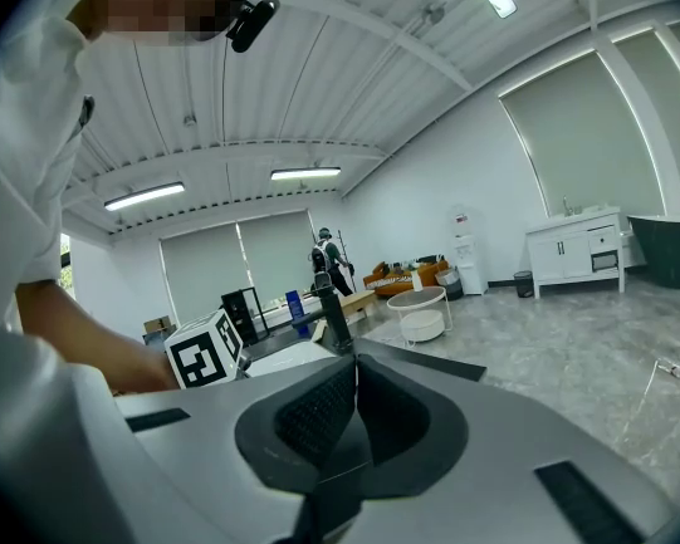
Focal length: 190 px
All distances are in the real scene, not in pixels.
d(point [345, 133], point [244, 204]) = 2.74 meters.
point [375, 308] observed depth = 3.44 meters.
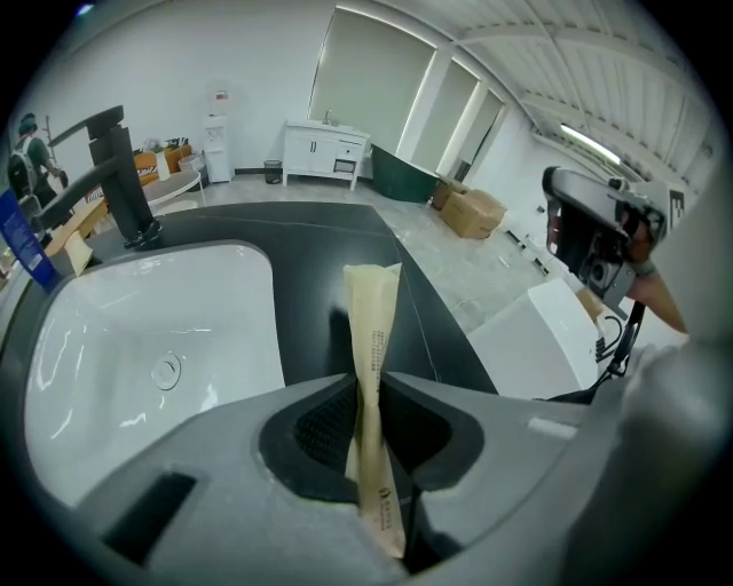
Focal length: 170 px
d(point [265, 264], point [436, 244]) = 2.11 meters.
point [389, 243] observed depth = 0.27 meters.
